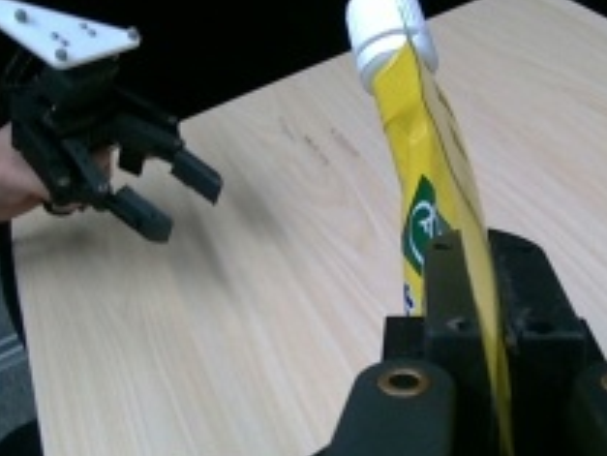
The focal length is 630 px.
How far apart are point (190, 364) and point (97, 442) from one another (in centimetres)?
7.0

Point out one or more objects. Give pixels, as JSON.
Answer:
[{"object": "pouch", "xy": [425, 175]}]

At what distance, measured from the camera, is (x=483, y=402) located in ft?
0.24

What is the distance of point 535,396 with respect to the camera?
0.236 ft

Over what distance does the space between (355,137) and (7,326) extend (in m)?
1.15

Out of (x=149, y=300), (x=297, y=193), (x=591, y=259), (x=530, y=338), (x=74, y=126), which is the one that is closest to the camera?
(x=530, y=338)

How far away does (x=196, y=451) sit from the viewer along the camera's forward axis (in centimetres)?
39.0

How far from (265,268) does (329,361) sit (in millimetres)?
103

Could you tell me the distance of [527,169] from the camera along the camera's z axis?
0.48 m

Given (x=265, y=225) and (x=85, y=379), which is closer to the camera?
(x=85, y=379)

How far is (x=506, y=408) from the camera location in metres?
0.08

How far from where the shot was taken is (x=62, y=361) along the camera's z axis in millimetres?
470

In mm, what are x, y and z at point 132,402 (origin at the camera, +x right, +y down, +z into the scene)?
(-107, 112, 429)

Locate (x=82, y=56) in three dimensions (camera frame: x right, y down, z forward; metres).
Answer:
(-0.135, -0.107, 0.425)

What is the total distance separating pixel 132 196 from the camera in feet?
1.41

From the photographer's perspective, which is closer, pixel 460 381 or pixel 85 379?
pixel 460 381

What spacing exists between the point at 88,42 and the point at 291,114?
0.23 meters

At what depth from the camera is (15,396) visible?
1320 millimetres
